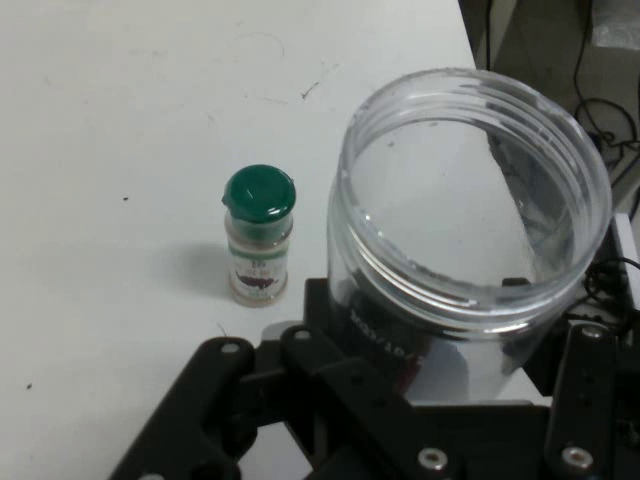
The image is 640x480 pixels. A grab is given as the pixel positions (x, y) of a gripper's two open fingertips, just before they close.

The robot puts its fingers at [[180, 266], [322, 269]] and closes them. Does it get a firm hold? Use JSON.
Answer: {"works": false, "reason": "slips"}

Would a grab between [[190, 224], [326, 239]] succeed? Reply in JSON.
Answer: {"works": true}

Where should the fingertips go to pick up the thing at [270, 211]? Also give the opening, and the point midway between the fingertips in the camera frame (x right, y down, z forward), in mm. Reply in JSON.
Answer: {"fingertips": [[205, 225], [313, 222]], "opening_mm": 60, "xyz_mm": [-34, -8, 335]}

